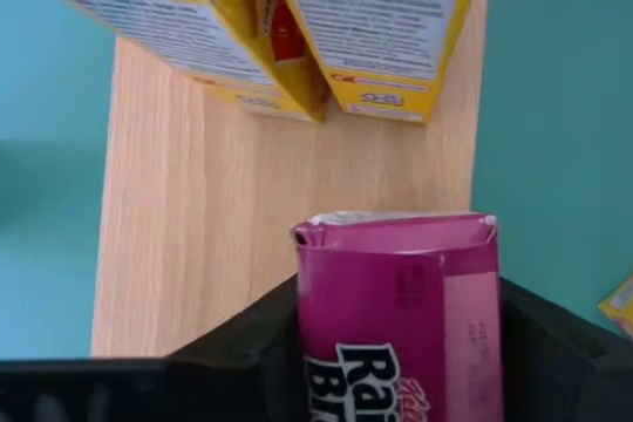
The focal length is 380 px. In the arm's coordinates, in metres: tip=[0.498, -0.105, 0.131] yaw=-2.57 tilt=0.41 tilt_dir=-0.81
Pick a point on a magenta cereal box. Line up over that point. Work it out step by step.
Magenta cereal box: at (392, 317)
Where the gripper would land: (395, 281)
Gap right in the image ≈ 0.000 m
Gap up in the image ≈ -0.002 m
Image right, in the arm's axes = (cos(yaw), sin(yaw)) = (cos(-2.57), sin(-2.57)) = (-0.841, -0.541)
Image up, in the arm's axes = (-sin(yaw), cos(yaw)) = (0.541, -0.841)
Move = gap right × image right + gap up × image up = 0.000 × (-0.841, -0.541) + (-0.002) × (0.541, -0.841) = (-0.001, 0.002) m
New position = tip + move = (0.498, -0.105) + (-0.001, 0.002) = (0.497, -0.103) m
Length of the move = √((-0.001)² + 0.002²) = 0.002 m
Lined up to begin with (within 0.02 m)? 0.002 < 0.02, so yes
